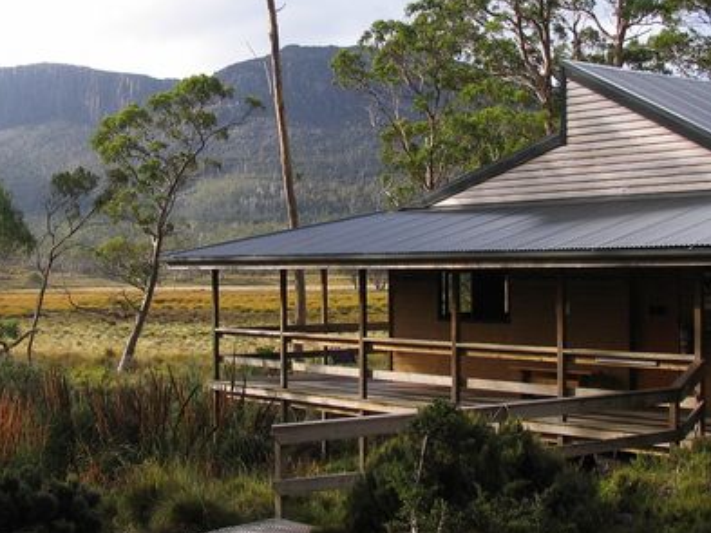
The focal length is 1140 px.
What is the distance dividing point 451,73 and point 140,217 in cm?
995

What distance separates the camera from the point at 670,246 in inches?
450

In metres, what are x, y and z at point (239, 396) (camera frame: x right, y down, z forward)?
(-1.56, 1.75, 15.23)

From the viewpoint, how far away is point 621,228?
1324 centimetres

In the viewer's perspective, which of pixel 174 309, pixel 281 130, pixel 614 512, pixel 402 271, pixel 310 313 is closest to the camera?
pixel 614 512

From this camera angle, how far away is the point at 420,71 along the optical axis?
34.2 metres

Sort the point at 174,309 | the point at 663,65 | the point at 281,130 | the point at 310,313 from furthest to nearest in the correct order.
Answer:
the point at 174,309, the point at 310,313, the point at 663,65, the point at 281,130

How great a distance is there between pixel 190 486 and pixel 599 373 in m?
7.09

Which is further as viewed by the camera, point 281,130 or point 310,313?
point 310,313

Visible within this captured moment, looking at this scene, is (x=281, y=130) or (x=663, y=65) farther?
(x=663, y=65)

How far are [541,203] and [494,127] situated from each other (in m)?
14.3

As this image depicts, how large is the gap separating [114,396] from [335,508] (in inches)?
172

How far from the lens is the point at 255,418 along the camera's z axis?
14062mm

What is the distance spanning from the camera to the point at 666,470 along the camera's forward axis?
10215 mm

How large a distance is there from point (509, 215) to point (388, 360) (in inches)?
299

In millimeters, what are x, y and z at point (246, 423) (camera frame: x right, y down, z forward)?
(-1303, 1887, 13598)

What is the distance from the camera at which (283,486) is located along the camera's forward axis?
31.7ft

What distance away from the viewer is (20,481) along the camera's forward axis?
8755 mm

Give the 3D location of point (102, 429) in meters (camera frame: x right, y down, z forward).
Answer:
(-2.72, 1.75, 12.13)

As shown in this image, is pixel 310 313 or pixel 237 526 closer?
pixel 237 526

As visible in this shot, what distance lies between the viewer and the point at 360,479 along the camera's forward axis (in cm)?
844

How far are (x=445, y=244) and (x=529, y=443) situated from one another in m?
6.59

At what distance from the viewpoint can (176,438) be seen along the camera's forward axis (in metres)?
12.6
